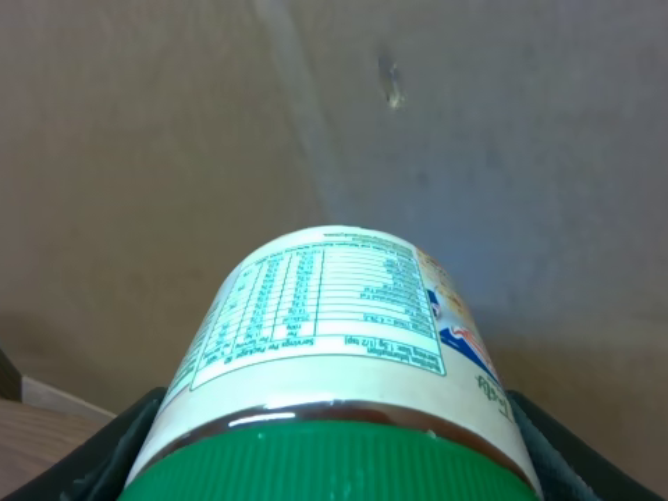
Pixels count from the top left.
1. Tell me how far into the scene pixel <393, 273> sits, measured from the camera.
That's 0.092 metres.
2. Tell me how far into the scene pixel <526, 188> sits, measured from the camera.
That's 0.152 metres.
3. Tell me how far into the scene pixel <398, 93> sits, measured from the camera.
That's 0.157 metres.
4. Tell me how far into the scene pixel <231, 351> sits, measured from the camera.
That's 0.078 metres.
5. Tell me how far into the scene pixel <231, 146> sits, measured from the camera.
That's 0.207 metres.
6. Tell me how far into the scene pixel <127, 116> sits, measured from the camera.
That's 0.230 metres.
